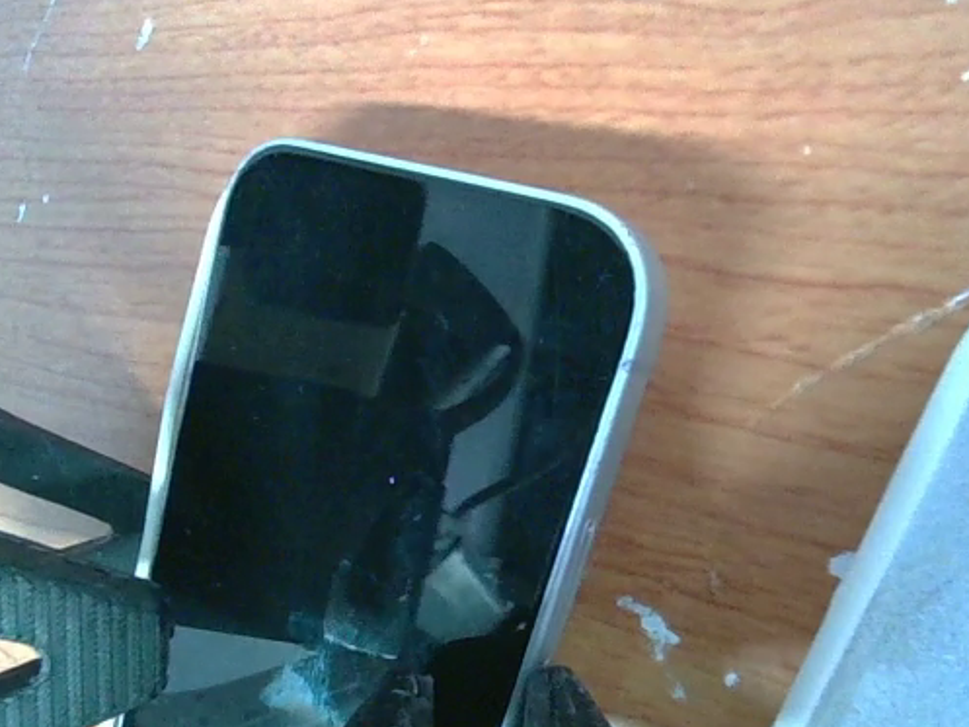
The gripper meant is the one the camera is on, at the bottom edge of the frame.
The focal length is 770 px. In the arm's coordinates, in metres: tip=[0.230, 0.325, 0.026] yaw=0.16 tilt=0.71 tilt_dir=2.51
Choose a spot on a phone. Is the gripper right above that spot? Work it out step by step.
Phone: at (418, 347)
Where the gripper would land: (482, 696)
Offset right in the image ≈ -0.005 m
Offset up in the image ≈ 0.043 m
Image right, in the arm's axes = (cos(yaw), sin(yaw)) = (cos(0.16), sin(0.16)) = (0.987, 0.159)
Image up, in the arm's axes = (-sin(yaw), cos(yaw)) = (-0.159, 0.987)
Move = offset right * image right + offset up * image up = -0.005 * (0.987, 0.159) + 0.043 * (-0.159, 0.987) = (-0.012, 0.042) m
Goal = tip + move = (0.230, 0.325) + (-0.012, 0.042) = (0.218, 0.367) m
Length of the move = sqrt((-0.012)^2 + 0.042^2) = 0.044 m
Lined up (within 0.02 m)? 0.044 >= 0.02, so no
